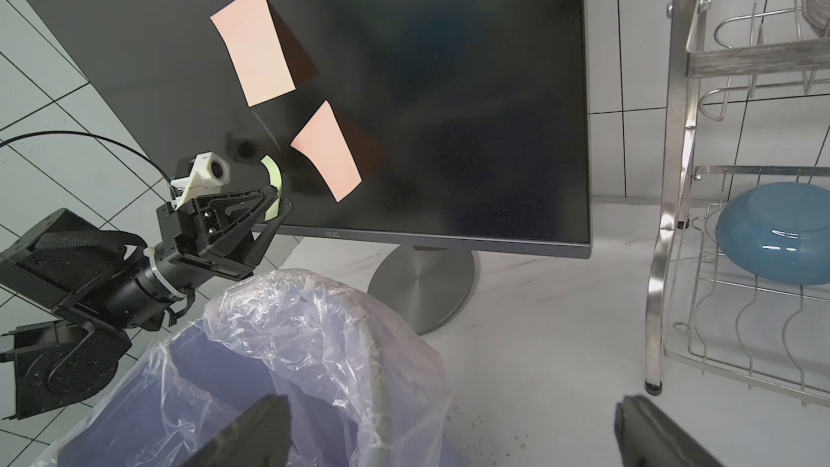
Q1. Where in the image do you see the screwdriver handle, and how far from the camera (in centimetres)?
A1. The camera can't see the screwdriver handle from here.

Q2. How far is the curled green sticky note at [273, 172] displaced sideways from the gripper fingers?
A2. left: 21.2 cm

